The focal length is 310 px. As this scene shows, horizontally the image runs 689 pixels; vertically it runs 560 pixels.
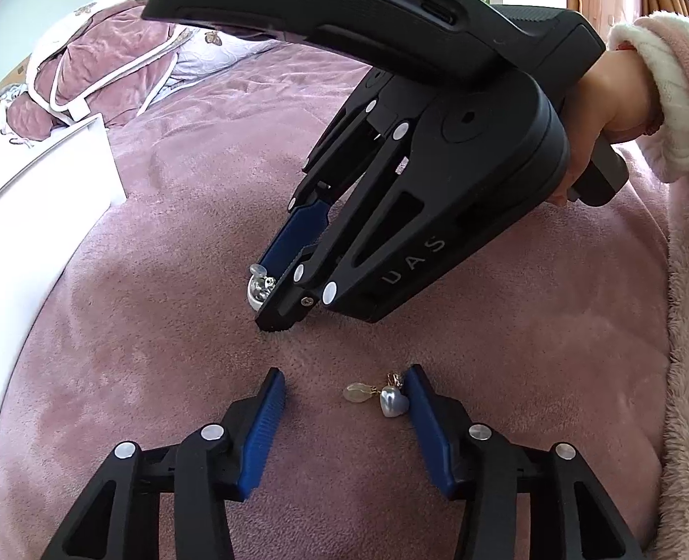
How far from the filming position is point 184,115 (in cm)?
44.0

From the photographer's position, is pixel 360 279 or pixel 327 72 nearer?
pixel 360 279

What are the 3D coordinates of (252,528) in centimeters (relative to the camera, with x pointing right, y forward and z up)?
(-3.0, 7.0, -7.9)

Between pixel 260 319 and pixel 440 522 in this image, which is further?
pixel 260 319

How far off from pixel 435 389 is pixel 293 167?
177 mm

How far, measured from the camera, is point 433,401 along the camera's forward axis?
8.4cm

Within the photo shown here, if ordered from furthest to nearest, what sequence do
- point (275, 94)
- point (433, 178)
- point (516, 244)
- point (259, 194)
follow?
point (275, 94)
point (259, 194)
point (516, 244)
point (433, 178)

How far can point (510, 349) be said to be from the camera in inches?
4.10

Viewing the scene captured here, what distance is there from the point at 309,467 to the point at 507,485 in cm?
6.3

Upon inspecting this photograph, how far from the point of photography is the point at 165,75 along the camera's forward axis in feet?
1.912

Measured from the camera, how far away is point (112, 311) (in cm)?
13.7

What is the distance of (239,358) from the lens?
0.117 m

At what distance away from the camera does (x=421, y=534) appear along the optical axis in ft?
0.222

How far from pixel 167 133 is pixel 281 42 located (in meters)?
0.633

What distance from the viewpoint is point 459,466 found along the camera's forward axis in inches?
2.34

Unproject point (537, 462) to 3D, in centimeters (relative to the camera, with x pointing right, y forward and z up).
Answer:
(5.2, 5.9, -4.8)

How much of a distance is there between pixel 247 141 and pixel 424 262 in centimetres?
25.5

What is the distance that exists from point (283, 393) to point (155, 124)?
23.44 inches

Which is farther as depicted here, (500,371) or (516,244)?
(516,244)

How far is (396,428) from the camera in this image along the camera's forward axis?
3.67 inches

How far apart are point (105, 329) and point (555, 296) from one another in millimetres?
231

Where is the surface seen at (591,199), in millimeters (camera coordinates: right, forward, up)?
(130, 117, 45)

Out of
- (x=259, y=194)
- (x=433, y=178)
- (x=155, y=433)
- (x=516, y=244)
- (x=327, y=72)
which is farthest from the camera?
(x=327, y=72)
